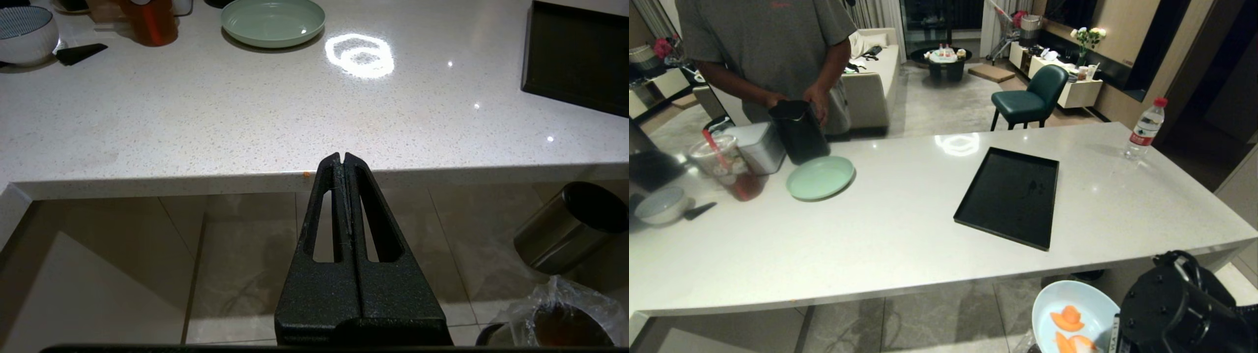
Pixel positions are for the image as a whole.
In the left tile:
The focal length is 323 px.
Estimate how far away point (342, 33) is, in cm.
62.6
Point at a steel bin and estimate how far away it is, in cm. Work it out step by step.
Position in the image: (570, 226)
Endpoints: (552, 199), (590, 255)
Apparent size = sqrt((590 - 552)^2 + (255 - 199)^2) = 68 px
Actual size: about 22.2 cm
Depth = focal length * actual size / apparent size = 323 * 22.2 / 68 = 105.4 cm
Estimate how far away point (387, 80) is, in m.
0.527
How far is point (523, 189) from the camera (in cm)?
151.6
